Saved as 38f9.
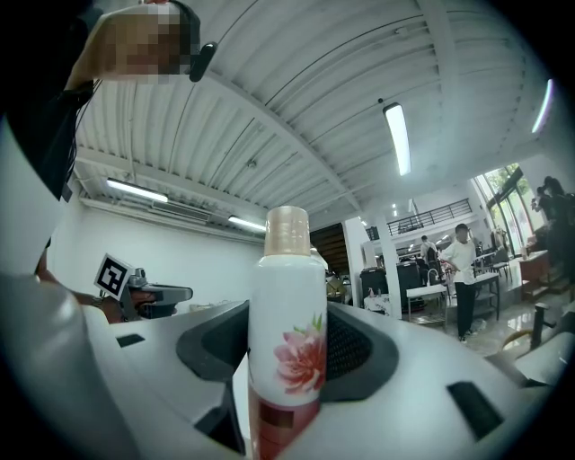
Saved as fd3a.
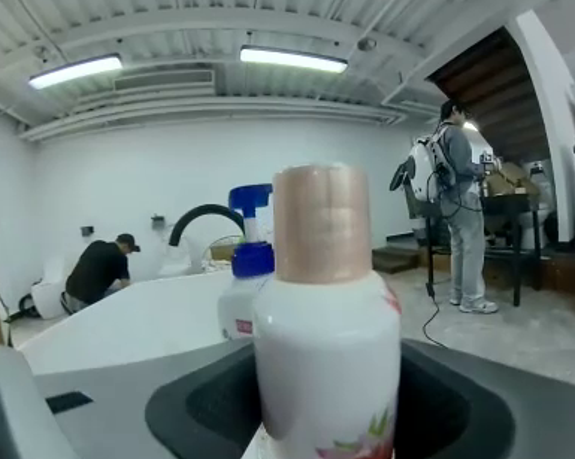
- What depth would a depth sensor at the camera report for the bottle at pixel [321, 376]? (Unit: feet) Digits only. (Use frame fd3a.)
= 0.2
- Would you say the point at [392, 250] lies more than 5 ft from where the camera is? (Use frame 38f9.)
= Yes
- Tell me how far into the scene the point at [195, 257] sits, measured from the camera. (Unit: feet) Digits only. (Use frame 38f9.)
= 9.6
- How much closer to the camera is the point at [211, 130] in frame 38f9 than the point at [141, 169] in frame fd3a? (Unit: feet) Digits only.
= 5.3
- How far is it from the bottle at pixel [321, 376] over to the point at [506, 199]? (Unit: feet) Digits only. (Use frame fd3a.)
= 6.2
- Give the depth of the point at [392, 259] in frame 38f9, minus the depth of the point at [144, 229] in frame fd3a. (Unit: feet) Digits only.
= -1.9
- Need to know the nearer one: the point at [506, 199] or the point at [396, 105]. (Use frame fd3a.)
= point at [506, 199]
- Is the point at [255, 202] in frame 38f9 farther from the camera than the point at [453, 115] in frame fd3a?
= Yes
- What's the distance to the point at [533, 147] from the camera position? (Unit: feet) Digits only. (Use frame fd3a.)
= 6.6
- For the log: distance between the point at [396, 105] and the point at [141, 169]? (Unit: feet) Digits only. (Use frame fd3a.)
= 12.6
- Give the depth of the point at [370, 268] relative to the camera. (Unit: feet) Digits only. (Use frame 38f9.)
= 9.0
